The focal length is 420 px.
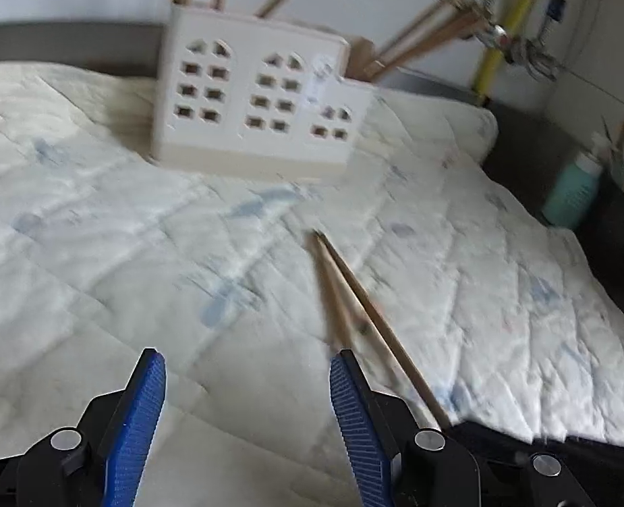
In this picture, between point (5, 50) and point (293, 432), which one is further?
point (5, 50)

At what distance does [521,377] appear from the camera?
265mm

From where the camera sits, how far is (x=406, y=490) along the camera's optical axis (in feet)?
0.227

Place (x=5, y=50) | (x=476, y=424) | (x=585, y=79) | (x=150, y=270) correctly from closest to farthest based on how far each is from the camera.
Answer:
(x=476, y=424), (x=150, y=270), (x=5, y=50), (x=585, y=79)

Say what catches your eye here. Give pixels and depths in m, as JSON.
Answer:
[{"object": "holder", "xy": [258, 100], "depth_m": 0.330}]

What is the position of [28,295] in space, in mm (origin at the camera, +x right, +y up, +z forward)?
(-155, -24, 191)

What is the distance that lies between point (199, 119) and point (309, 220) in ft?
0.412

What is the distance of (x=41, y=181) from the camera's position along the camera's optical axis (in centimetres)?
27.3

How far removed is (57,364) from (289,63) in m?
0.277

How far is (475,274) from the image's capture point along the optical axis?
13.99 inches

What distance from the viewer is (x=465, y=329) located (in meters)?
0.289

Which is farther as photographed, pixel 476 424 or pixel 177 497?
pixel 476 424

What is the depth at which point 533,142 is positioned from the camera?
0.652 meters

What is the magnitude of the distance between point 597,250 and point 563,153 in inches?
7.68

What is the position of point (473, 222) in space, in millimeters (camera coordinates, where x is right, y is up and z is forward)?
(181, 34, 440)

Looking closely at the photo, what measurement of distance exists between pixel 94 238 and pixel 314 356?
0.158 meters

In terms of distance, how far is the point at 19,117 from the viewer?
1.014 ft

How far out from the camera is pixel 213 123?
1.094ft
